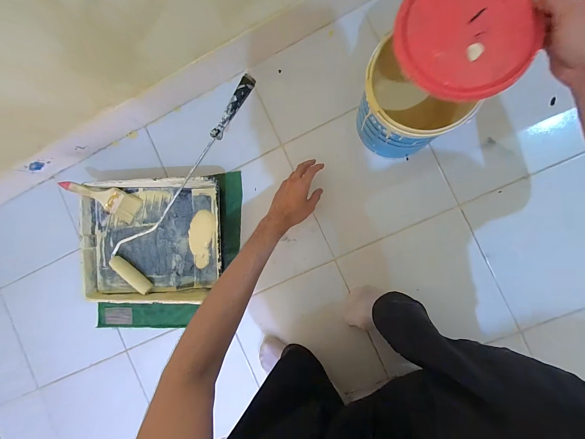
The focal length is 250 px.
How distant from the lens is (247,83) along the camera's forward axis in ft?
1.692

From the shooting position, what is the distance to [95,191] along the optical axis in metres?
0.607

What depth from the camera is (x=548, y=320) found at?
1.707ft

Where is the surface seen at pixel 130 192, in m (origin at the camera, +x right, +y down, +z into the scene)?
(-0.392, -0.066, 0.614)

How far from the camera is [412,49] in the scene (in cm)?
32.5

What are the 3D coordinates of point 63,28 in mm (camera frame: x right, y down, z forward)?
(-331, -276, 367)

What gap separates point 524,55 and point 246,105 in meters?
0.512

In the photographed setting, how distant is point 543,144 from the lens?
0.509m

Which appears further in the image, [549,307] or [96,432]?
[96,432]

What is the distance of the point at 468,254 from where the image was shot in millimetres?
558

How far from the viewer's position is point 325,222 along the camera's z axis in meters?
0.663

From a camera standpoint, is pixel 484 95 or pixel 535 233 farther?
pixel 535 233

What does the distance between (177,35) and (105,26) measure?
122mm

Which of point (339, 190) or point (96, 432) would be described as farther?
point (96, 432)

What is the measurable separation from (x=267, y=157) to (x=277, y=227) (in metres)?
0.234

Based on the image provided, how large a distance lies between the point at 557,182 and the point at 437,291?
0.316 m

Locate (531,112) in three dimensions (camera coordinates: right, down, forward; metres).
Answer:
(0.495, -0.222, 0.526)

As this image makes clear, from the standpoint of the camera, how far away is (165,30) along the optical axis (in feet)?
1.503

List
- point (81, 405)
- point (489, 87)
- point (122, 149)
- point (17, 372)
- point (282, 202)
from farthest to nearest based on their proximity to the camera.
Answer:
1. point (81, 405)
2. point (17, 372)
3. point (122, 149)
4. point (282, 202)
5. point (489, 87)

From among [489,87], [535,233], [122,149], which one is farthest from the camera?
[122,149]

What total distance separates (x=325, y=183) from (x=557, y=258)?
503 millimetres

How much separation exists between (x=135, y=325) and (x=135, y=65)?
619mm

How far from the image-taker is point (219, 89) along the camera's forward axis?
2.101 ft
